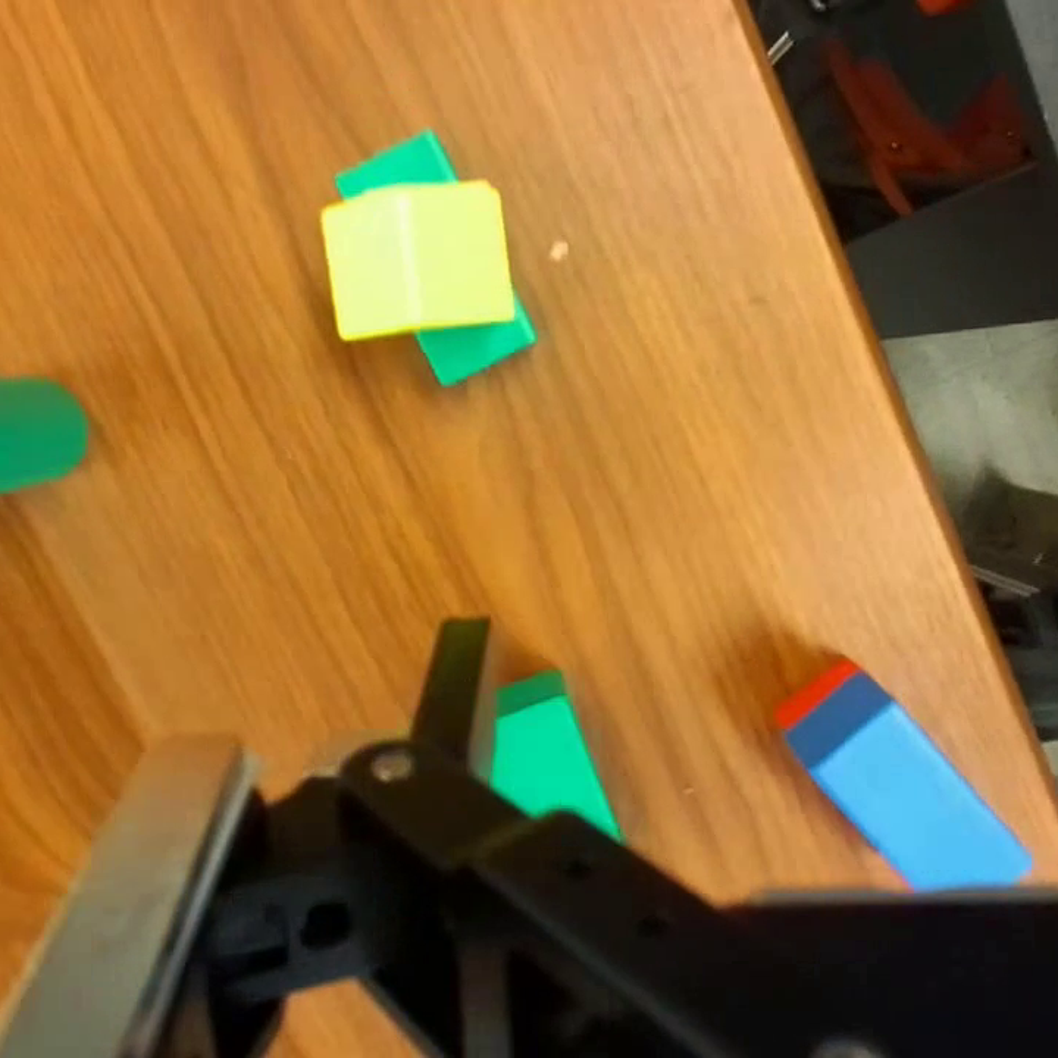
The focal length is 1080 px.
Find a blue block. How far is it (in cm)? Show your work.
Location: (919, 794)
Opposite edges: (858, 831), (944, 755)
Size in pixels = √((944 − 858)² + (831 − 755)²) = 115 px
Real size ≈ 3.2 cm
Distance from the camera = focal length × real size / size in pixels = 1080 × 3.2 / 115 = 30.1 cm
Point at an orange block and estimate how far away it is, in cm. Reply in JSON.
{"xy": [816, 695], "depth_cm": 32.3}
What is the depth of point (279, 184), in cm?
30.7
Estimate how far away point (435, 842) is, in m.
0.097
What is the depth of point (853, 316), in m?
0.320
